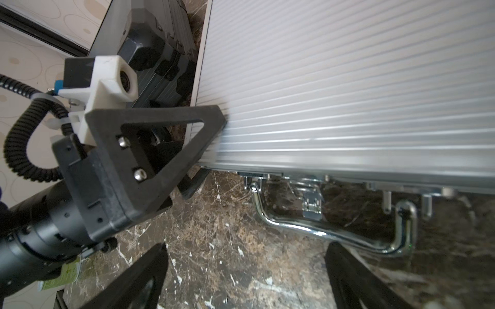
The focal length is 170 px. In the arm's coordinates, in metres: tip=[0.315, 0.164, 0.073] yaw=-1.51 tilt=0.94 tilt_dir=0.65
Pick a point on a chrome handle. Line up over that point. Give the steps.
Chrome handle: at (315, 229)
Spot straight below the gripper: (293, 236)
Offset right in the picture ≈ 0.020 m
Offset up in the picture ≈ 0.008 m
Picture right, in the arm's axes = (cos(yaw), sin(yaw)) = (cos(-1.51), sin(-1.51)) = (0.061, -0.998)
Picture up, in the arm's axes = (-sin(yaw), cos(yaw)) = (0.998, 0.061)
Move = offset right × picture right + offset up × picture up = 0.020 × (0.061, -0.998) + 0.008 × (0.998, 0.061) = (0.009, -0.019) m
Target = tip + move = (0.315, 0.164) + (0.009, -0.019) = (0.324, 0.145) m
Length of the move = √(0.009² + (-0.019)²) = 0.021 m
Lined up before moving (within 0.02 m)? 0.021 ≥ 0.02, so no
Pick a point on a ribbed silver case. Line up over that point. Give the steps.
Ribbed silver case: at (349, 88)
Spot straight below the gripper: (293, 236)
Offset right in the picture ≈ 0.059 m
Offset up in the picture ≈ 0.075 m
Picture right, in the arm's axes = (cos(yaw), sin(yaw)) = (cos(-1.51), sin(-1.51)) = (0.061, -0.998)
Picture up, in the arm's axes = (-sin(yaw), cos(yaw)) = (0.998, 0.061)
Move = offset right × picture right + offset up × picture up = 0.059 × (0.061, -0.998) + 0.075 × (0.998, 0.061) = (0.078, -0.054) m
Target = tip + move = (0.315, 0.164) + (0.078, -0.054) = (0.393, 0.110) m
Length of the move = √(0.078² + (-0.054)²) = 0.095 m
Lined up before moving (within 0.02 m)? 0.095 ≥ 0.02, so no
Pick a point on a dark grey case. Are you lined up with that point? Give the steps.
Dark grey case: at (145, 32)
Spot straight below the gripper: (293, 236)
Offset right in the picture ≈ -0.126 m
Offset up in the picture ≈ 0.202 m
Picture right, in the arm's axes = (cos(yaw), sin(yaw)) = (cos(-1.51), sin(-1.51)) = (0.061, -0.998)
Picture up, in the arm's axes = (-sin(yaw), cos(yaw)) = (0.998, 0.061)
Move = offset right × picture right + offset up × picture up = -0.126 × (0.061, -0.998) + 0.202 × (0.998, 0.061) = (0.194, 0.138) m
Target = tip + move = (0.315, 0.164) + (0.194, 0.138) = (0.509, 0.302) m
Length of the move = √(0.194² + 0.138²) = 0.238 m
Lined up (within 0.02 m)? 0.238 ≥ 0.02, so no
